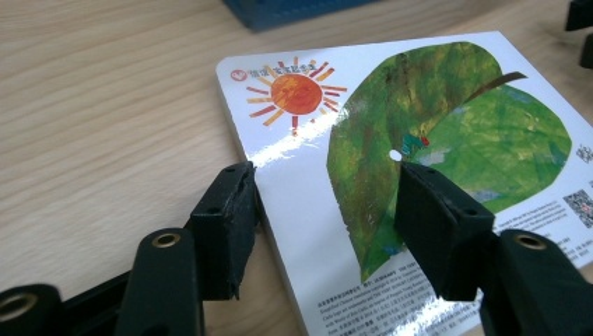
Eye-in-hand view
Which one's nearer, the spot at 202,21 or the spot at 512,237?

The spot at 512,237

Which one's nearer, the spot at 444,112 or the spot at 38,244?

The spot at 38,244

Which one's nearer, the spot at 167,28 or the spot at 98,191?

The spot at 98,191

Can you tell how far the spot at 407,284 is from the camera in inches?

About 3.5 inches

